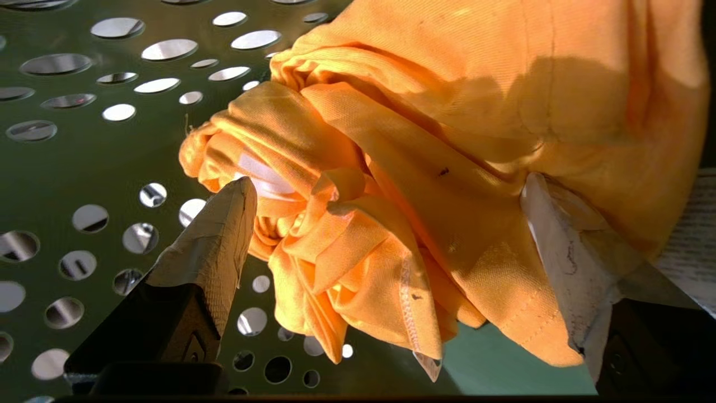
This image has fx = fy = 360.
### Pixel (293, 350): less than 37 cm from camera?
Yes

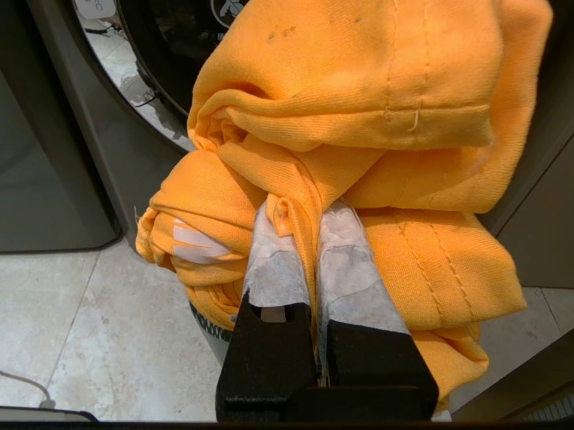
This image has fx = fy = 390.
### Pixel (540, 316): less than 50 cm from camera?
No

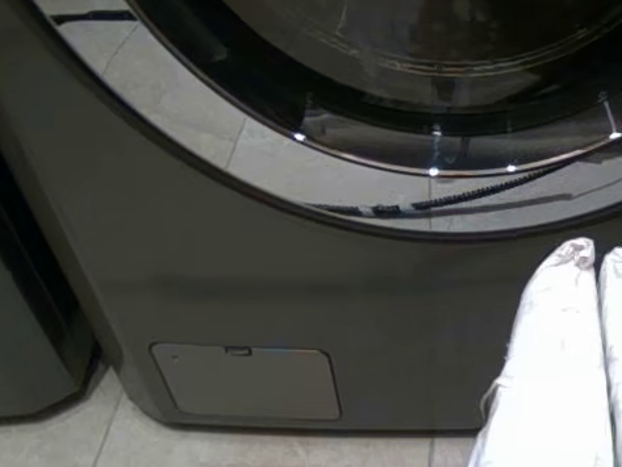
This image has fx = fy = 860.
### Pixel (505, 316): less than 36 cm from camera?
No

